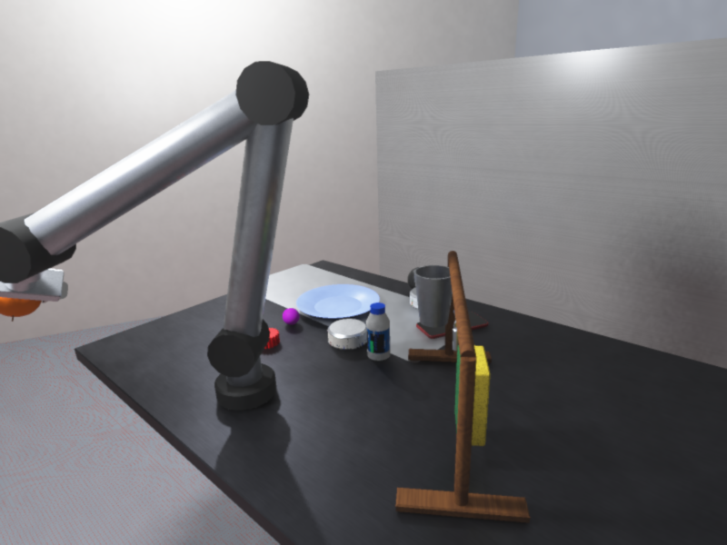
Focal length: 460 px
The can at pixel (347, 334) appears at a camera distance of 94.3 centimeters.
The estimated depth of the point at (452, 493) from the camera is 58.0 centimeters.
Measured from the camera, the point at (446, 463) is 64.5 centimeters away.
Taking the point at (7, 314) as the reference, the plate at pixel (337, 301) is farther away by 39.6 centimeters.
Checking the ball at pixel (291, 316) against the cup at pixel (433, 294), the farther from the camera turns out to be the ball.
The photo places the point at (252, 399) at a depth of 76.8 centimeters.
The Euclidean distance from the ball at pixel (291, 316) to the plate at pixel (337, 301) measures 16.8 centimeters.
